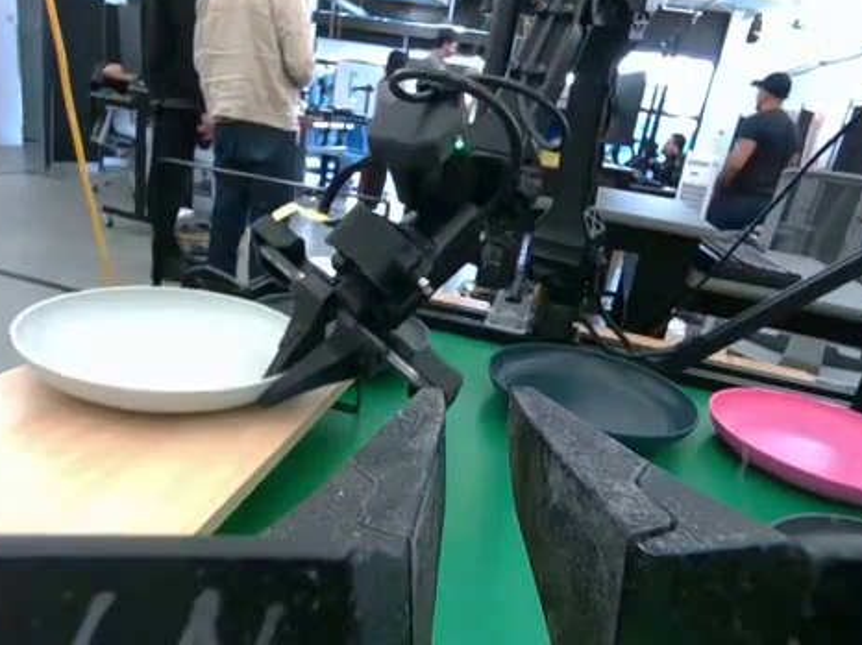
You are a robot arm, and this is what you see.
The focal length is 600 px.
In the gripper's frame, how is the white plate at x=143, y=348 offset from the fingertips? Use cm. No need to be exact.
left 23 centimetres, down 13 centimetres, forward 33 centimetres
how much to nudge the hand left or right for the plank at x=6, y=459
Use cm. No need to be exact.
left 24 centimetres
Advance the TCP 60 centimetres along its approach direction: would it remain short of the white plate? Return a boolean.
false
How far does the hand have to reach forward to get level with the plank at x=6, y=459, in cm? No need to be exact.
~19 centimetres
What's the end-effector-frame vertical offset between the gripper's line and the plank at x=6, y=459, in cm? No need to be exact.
down 13 centimetres
